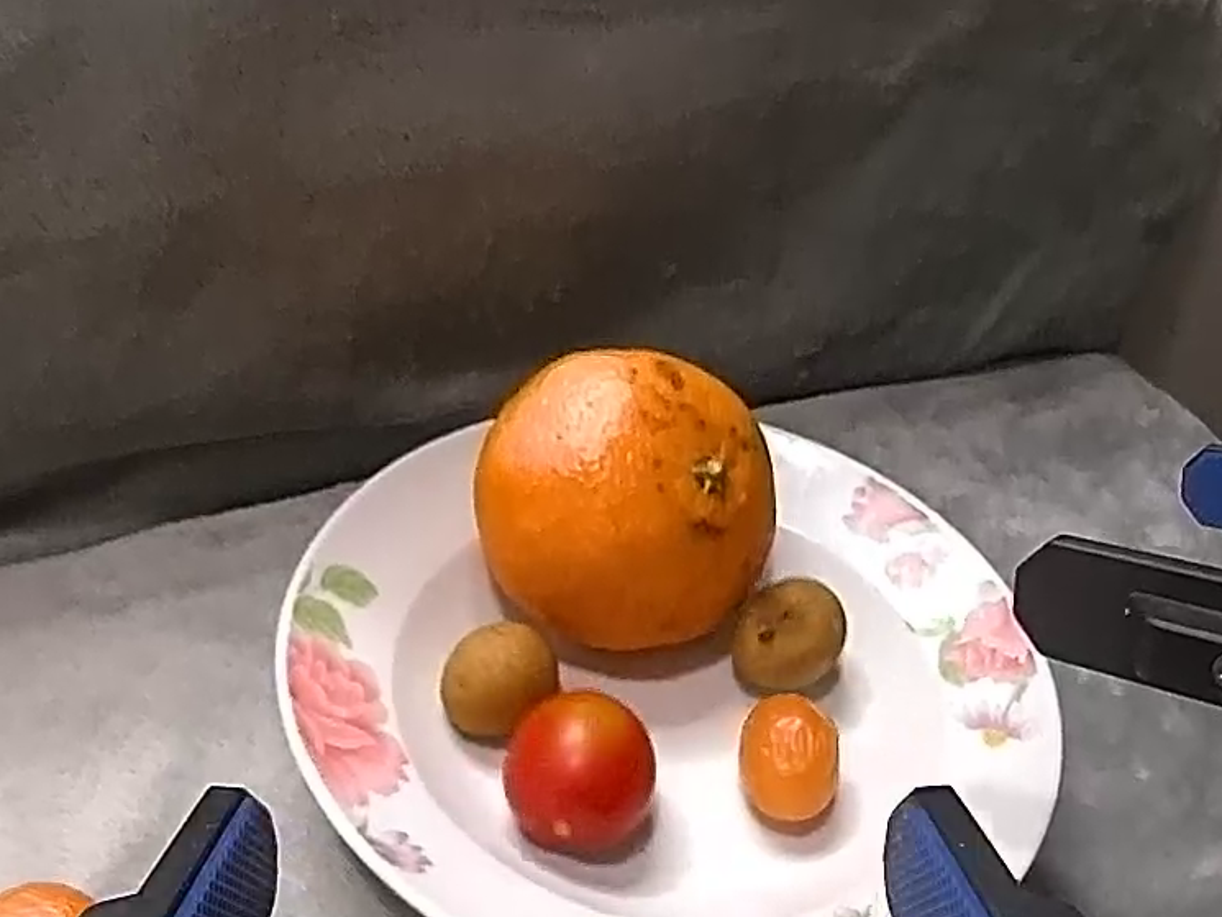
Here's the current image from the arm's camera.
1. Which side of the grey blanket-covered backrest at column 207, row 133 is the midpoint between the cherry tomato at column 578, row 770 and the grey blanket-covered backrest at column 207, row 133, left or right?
right
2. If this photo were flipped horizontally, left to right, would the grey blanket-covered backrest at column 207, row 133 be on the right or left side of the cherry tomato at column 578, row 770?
right
